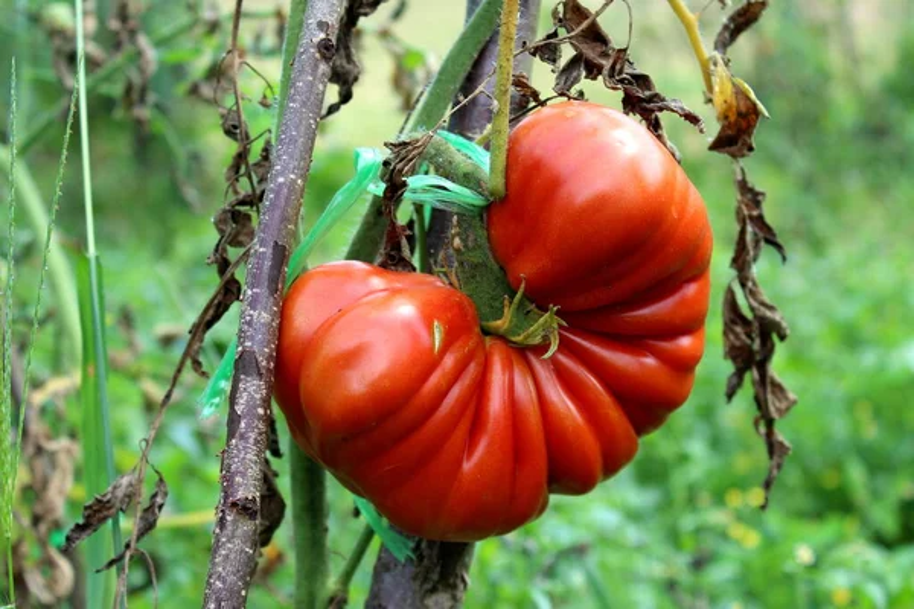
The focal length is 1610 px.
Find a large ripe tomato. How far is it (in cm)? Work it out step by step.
Position in the image: (489, 392)
Endpoints: (337, 477), (696, 194)
Apparent size = √((696 - 337)² + (477 - 194)²) = 457 px
Actual size ≈ 11.2 cm
Distance from the camera = focal length · actual size / apparent size = 1610 · 11.2 / 457 = 39.5 cm
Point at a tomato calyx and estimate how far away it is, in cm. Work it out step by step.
Position in the image: (527, 323)
Endpoints: (483, 322), (558, 334)
Apparent size = √((558 - 483)² + (334 - 322)²) = 76 px
Actual size ≈ 1.9 cm
Distance from the camera = focal length · actual size / apparent size = 1610 · 1.9 / 76 = 40.2 cm
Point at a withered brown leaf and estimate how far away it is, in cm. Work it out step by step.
Position in the image: (143, 519)
Endpoints: (101, 571), (166, 484)
Apparent size = √((166 - 101)² + (571 - 484)²) = 109 px
Actual size ≈ 2.8 cm
Distance from the camera = focal length · actual size / apparent size = 1610 · 2.8 / 109 = 41.4 cm
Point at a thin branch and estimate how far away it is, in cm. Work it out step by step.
Position in the image: (159, 419)
Endpoints: (116, 605), (250, 245)
Apparent size = √((250 - 116)² + (605 - 245)²) = 384 px
Actual size ≈ 10.1 cm
Distance from the camera = focal length · actual size / apparent size = 1610 · 10.1 / 384 = 42.3 cm
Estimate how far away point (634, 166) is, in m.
0.39
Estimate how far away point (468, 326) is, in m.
0.40
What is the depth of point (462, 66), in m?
0.45
